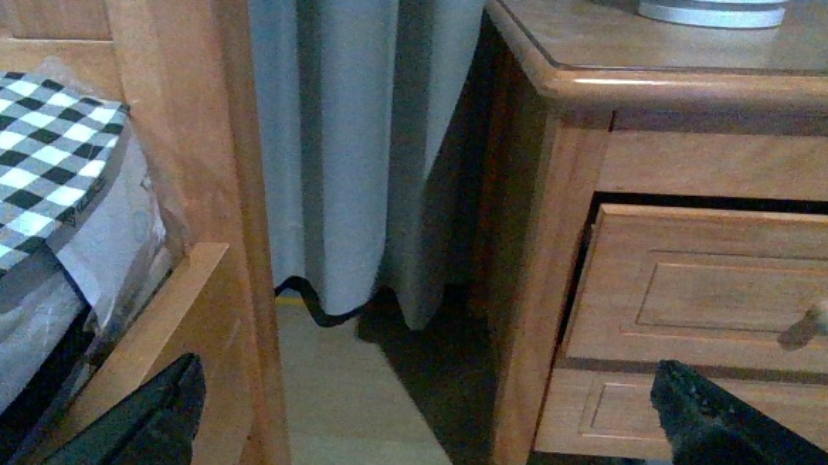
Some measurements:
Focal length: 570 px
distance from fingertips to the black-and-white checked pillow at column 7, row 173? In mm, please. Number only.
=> 225
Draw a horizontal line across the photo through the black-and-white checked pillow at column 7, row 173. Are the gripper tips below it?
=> yes
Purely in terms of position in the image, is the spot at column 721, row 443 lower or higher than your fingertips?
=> lower
